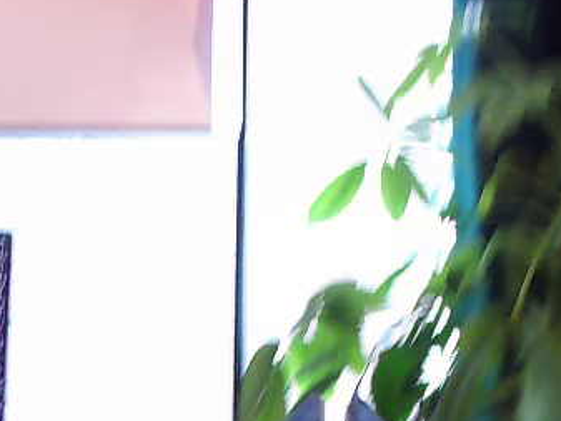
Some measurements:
[request] If you stretched a string from the spot at (x=320, y=393) straight to the spot at (x=232, y=138), how long would it be? Report lengths in millimeters.
[reply] ~209 millimetres
[request] Quick one: depth of the spot at (x=333, y=143)? Report lengths in millimeters.
[reply] ~628 millimetres
[request] If you measured from the camera, would the spot at (x=473, y=287) or the spot at (x=558, y=381) be closer?
[reply] the spot at (x=558, y=381)
